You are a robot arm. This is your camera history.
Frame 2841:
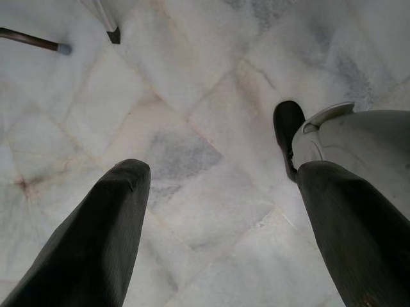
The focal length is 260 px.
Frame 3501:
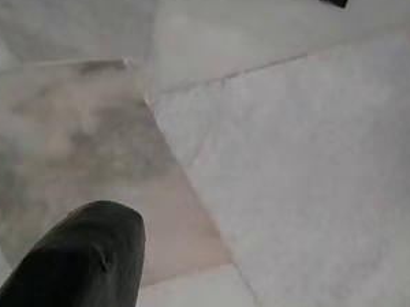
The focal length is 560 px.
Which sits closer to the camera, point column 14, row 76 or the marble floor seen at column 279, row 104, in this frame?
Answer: marble floor seen at column 279, row 104
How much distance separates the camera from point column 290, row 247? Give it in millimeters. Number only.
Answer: 659
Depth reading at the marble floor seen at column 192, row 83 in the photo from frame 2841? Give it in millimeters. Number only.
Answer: 612
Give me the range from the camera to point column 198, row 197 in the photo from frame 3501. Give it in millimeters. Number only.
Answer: 695
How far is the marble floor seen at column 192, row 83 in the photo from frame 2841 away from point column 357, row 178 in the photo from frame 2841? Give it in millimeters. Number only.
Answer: 568
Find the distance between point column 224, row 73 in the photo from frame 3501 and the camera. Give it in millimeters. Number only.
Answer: 671
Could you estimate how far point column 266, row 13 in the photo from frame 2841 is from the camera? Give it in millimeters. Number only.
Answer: 564
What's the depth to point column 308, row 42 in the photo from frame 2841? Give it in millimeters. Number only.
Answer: 563
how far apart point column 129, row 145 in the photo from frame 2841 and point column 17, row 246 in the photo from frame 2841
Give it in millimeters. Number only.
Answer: 488
